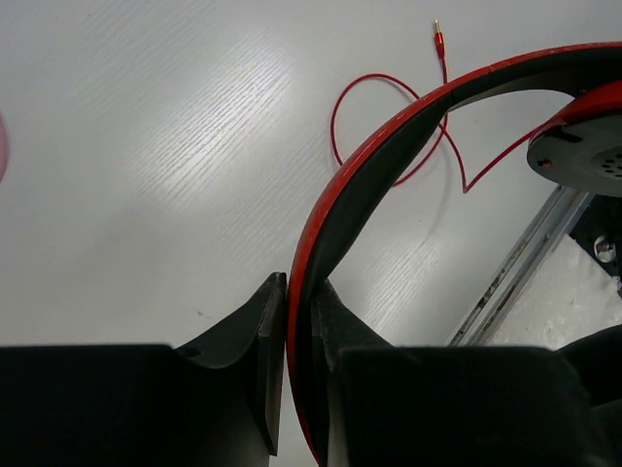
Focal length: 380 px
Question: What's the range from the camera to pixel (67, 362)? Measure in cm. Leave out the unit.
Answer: 3.4

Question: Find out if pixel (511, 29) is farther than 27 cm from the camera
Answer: yes

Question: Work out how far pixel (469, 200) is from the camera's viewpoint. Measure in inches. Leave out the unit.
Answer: 14.7

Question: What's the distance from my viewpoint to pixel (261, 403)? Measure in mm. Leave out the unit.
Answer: 71

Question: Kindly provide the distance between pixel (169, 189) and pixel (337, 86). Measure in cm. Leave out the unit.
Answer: 17.7

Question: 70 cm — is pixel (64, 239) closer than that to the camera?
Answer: yes

